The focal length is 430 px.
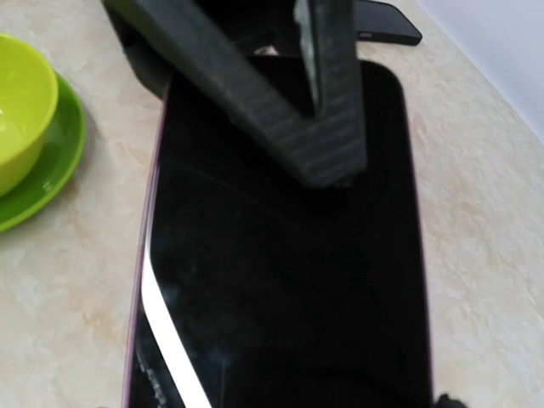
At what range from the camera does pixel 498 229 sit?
0.353 meters

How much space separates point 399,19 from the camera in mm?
503

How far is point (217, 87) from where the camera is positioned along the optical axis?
9.2 cm

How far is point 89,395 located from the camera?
0.604ft

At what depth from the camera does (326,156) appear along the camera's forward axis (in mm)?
98

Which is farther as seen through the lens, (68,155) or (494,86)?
(494,86)

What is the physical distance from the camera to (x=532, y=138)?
0.477 metres

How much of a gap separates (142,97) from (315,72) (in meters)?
0.233

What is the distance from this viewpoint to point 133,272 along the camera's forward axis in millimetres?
227

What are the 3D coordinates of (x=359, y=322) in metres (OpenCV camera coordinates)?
(0.021, 0.028, 0.098)

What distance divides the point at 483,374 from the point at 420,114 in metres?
0.252

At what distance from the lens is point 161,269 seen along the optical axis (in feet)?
0.330

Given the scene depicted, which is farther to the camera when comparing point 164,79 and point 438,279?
point 438,279

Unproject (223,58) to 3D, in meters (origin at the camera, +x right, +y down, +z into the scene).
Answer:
(-0.009, -0.032, 0.091)

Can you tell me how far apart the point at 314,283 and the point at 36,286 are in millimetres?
166

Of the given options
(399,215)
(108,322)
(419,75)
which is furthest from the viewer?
(419,75)

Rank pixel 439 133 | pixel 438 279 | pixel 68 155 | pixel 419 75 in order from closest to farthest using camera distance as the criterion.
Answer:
pixel 68 155 < pixel 438 279 < pixel 439 133 < pixel 419 75

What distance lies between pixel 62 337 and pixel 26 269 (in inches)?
1.62

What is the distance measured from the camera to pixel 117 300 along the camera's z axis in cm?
21.5

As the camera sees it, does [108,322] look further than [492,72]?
No

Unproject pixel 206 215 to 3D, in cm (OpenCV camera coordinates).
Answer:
(-1.5, 0.3, 10.7)

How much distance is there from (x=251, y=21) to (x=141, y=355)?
0.354ft

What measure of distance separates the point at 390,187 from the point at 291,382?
0.185ft
